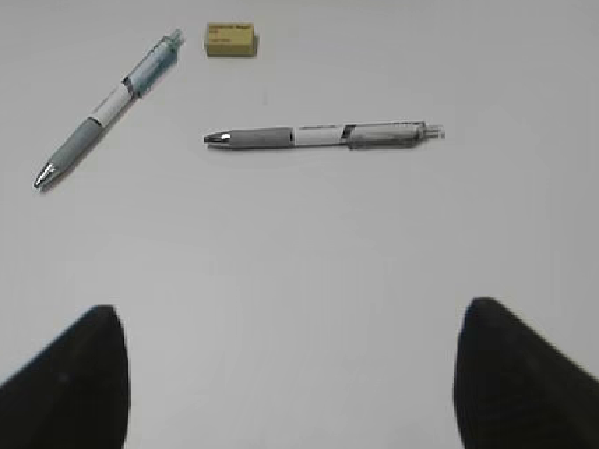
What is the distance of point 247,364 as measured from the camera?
0.35 m

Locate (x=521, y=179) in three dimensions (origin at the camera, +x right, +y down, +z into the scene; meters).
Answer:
(0.131, -0.027, 0.404)

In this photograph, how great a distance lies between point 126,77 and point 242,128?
0.276 ft

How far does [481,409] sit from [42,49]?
0.44 m

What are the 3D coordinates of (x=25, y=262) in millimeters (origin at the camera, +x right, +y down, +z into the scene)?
(-150, 21, 379)

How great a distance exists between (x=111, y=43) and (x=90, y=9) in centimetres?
4.0

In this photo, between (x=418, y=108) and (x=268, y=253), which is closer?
(x=268, y=253)

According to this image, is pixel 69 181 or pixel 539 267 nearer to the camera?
pixel 539 267

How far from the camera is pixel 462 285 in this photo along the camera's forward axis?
1.206 ft

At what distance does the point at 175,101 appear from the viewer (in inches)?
17.32

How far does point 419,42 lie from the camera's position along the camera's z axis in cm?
46.5

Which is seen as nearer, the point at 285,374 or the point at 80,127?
the point at 285,374

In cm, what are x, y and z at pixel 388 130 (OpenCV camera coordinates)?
(5.4, -5.7, 41.4)

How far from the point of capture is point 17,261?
0.38m

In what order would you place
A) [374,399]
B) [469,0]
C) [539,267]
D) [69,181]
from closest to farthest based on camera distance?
[374,399] → [539,267] → [69,181] → [469,0]

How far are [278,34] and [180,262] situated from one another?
0.19m

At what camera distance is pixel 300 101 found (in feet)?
1.44

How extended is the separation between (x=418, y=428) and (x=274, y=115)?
0.21 m

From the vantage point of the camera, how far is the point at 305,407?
335 millimetres

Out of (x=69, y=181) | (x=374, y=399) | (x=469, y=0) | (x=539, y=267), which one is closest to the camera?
(x=374, y=399)

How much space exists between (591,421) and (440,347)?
27.4 cm

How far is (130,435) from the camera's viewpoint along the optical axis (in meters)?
0.33

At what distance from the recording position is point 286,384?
1.117ft
